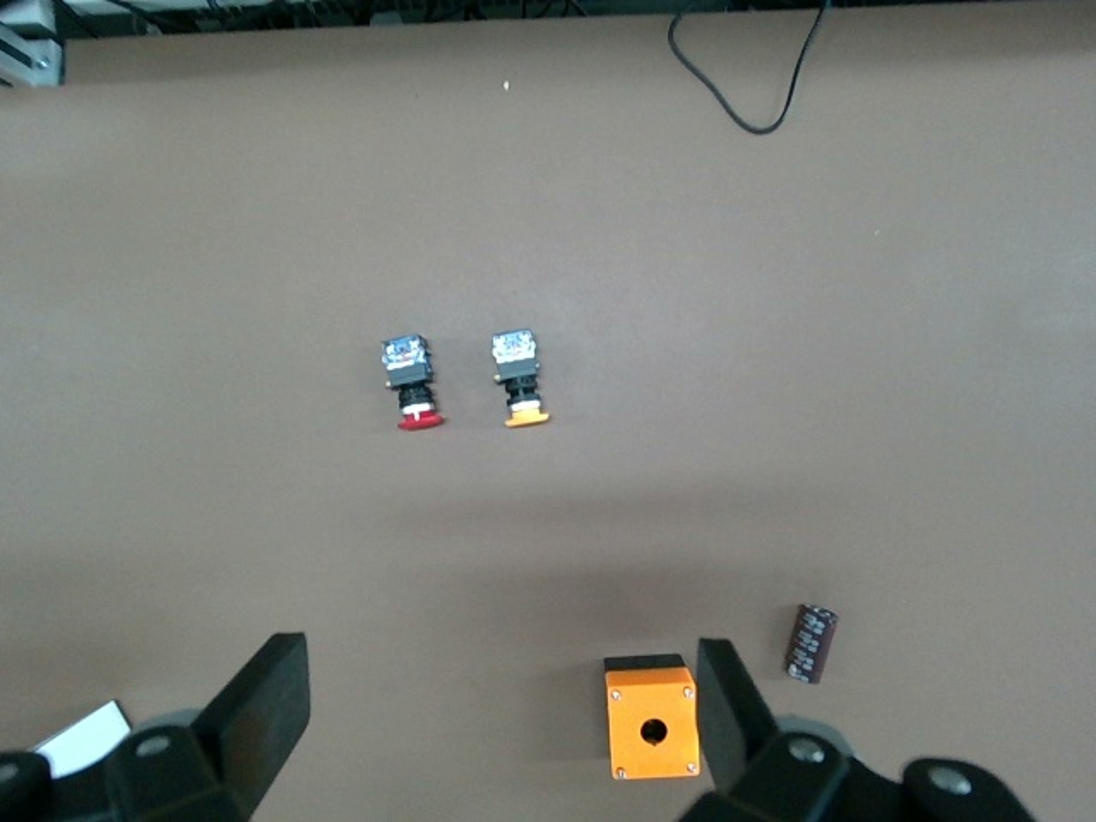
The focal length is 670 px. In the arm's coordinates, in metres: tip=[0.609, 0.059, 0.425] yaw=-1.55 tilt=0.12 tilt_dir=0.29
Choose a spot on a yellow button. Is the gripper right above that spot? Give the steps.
Yellow button: at (519, 381)
Where the gripper would land: (552, 479)
Error right in the picture: about -0.025 m
Error up in the picture: about 0.087 m
Picture right, in the arm's axes = (cos(yaw), sin(yaw)) = (cos(-1.55), sin(-1.55)) = (0.021, -1.000)
Picture up, in the arm's axes = (-sin(yaw), cos(yaw)) = (1.000, 0.021)
Move = error right * picture right + error up * picture up = -0.025 * (0.021, -1.000) + 0.087 * (1.000, 0.021) = (0.086, 0.027) m
Goal = tip + move = (0.609, 0.059) + (0.086, 0.027) = (0.695, 0.086) m
Length of the move = sqrt(0.086^2 + 0.027^2) = 0.090 m
Lined up (within 0.02 m)? 0.090 >= 0.02, so no
